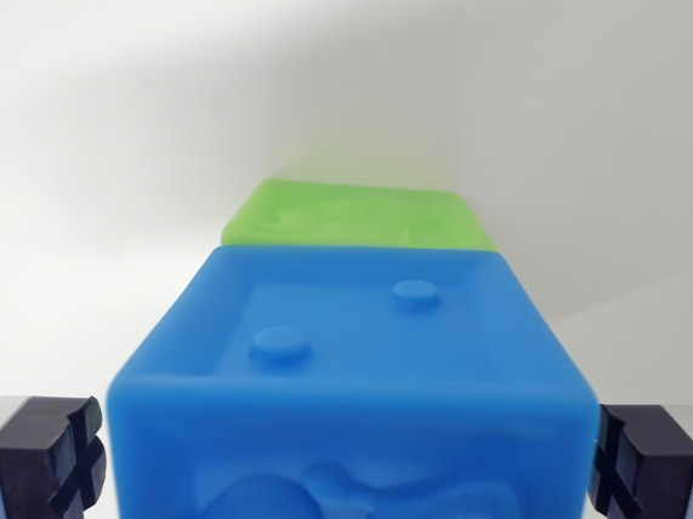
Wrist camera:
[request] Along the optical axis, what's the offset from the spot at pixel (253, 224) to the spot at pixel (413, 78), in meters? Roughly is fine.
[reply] The spot at pixel (413, 78) is farther by 0.03 m.
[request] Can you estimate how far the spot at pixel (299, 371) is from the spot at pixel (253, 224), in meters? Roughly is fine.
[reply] About 0.06 m.
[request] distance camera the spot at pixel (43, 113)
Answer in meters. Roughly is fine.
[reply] Roughly 0.16 m from the viewpoint.
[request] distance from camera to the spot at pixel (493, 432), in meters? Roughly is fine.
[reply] It's roughly 0.07 m from the lens.
